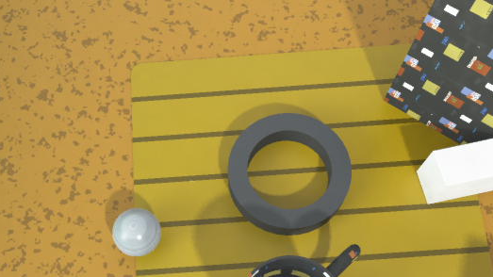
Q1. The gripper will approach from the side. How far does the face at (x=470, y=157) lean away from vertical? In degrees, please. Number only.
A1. 90

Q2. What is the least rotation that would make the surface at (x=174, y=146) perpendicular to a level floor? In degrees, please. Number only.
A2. 90

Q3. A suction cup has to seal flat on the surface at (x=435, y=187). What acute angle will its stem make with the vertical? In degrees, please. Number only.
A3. 90

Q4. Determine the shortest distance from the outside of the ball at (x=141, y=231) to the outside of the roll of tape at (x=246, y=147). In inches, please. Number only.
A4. 2.8

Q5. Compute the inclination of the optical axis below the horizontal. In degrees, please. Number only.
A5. 66

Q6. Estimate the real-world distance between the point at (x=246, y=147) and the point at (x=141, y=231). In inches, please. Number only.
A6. 4.9

